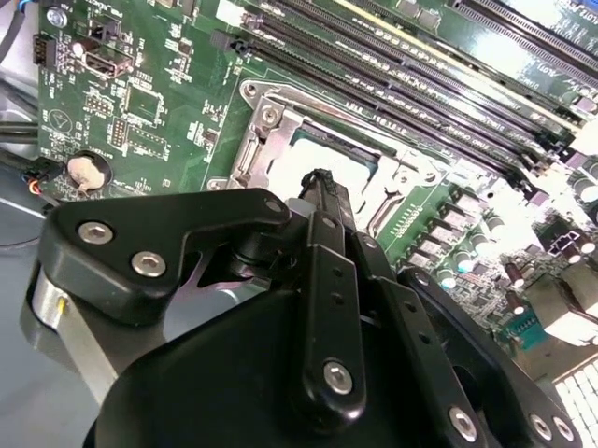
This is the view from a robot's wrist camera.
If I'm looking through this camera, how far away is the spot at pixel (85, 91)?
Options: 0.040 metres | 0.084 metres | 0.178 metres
0.178 metres
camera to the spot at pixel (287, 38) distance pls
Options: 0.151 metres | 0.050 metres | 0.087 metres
0.151 metres
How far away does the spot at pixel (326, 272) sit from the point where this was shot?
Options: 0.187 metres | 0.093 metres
0.093 metres
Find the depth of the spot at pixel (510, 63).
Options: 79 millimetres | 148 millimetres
148 millimetres
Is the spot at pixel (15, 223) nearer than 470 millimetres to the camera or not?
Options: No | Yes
Yes
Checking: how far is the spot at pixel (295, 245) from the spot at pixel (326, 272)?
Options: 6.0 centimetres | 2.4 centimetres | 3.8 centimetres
2.4 centimetres
